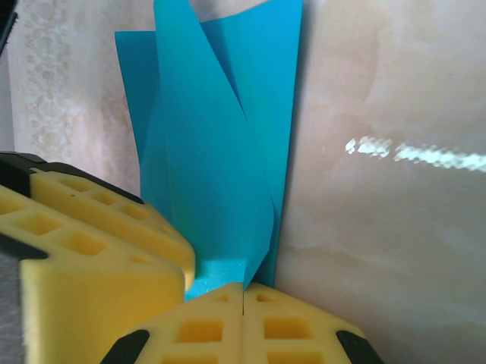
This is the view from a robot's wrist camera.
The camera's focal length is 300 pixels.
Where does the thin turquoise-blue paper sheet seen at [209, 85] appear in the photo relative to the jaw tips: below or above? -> Above.
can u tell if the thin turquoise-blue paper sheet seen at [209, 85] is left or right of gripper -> Left.
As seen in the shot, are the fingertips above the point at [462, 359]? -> Yes.
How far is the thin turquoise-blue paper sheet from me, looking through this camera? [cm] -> 9.0 centimetres.
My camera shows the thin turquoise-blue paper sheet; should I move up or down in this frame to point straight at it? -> Up.
